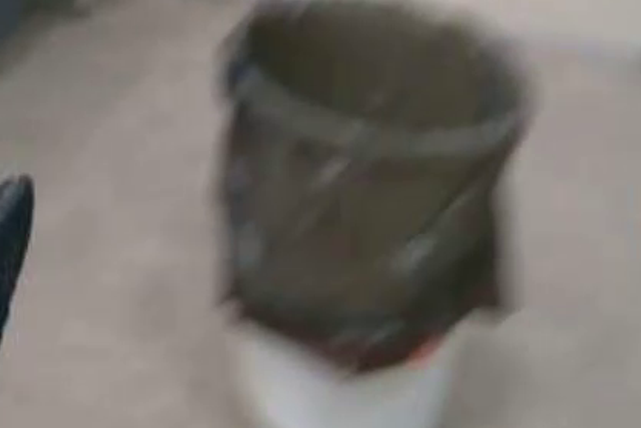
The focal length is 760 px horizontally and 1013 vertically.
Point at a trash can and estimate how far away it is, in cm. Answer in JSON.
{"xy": [328, 168], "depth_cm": 53.0}
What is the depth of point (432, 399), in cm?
65.7
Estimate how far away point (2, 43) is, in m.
1.231
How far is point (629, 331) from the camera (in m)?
0.834
